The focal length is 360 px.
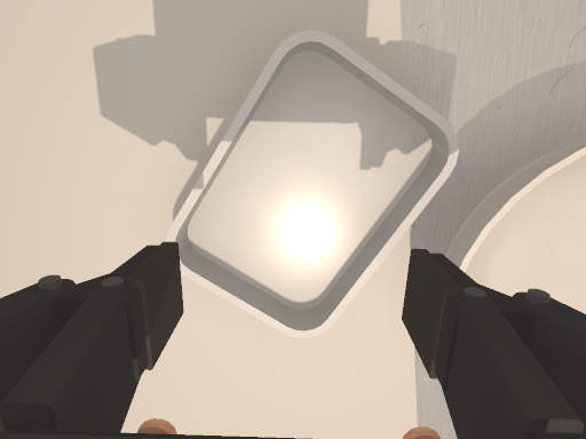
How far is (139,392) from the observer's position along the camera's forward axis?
0.257 metres

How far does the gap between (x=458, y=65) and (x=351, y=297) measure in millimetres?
142

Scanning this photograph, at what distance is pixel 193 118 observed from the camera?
0.206 m

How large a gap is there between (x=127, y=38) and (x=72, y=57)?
1.30 inches

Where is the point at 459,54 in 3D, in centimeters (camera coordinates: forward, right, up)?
(19.6, 9.1, 9.0)

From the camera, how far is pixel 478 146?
20.9cm

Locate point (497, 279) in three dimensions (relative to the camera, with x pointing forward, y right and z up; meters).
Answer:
(0.227, 0.129, -0.038)

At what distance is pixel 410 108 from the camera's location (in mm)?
182

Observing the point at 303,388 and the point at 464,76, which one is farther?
the point at 303,388

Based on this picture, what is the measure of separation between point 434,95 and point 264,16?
102mm

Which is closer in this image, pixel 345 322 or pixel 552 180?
pixel 552 180

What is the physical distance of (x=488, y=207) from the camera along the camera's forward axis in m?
0.161

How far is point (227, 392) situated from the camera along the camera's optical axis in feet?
0.842

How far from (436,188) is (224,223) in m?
0.122

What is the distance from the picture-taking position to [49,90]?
7.96 inches

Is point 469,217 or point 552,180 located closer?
point 469,217

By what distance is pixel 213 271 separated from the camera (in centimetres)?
21.6
